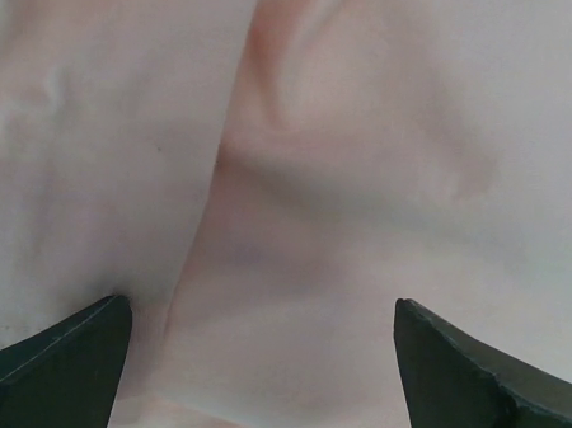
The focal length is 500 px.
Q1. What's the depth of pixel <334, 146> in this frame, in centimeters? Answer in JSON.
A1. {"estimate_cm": 17.0}

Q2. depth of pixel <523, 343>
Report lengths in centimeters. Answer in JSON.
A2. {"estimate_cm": 20.5}

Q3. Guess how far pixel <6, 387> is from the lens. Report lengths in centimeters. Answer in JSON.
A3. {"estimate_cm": 8.1}

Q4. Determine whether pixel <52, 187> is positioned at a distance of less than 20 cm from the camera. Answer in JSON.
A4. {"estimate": true}

